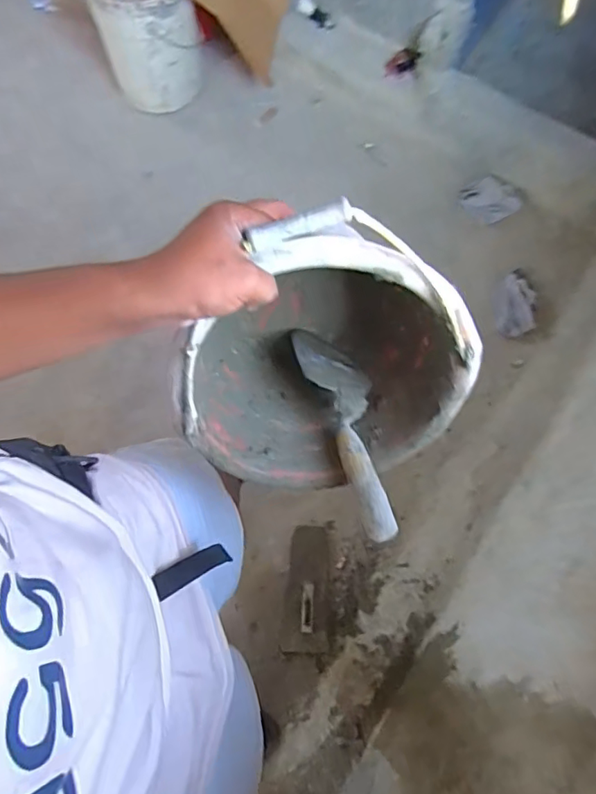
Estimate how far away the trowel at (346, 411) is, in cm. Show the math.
Edge pixels: (303, 330), (389, 541)
True span ≈ 25.9 cm
Span in pixels = √((389 − 303)² + (541 − 330)²) = 228 px
Focal length ≈ 540 px
Depth = focal length × true span ÷ span in pixels = 540 × 25.9 ÷ 228 = 61.3 cm
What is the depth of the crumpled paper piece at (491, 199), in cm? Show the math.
Edge pixels: (467, 212), (515, 186)
True span ≈ 16.3 cm
Span in pixels = √((515 − 467)² + (212 − 186)²) = 55 px
Depth = focal length × true span ÷ span in pixels = 540 × 16.3 ÷ 55 = 160.0 cm
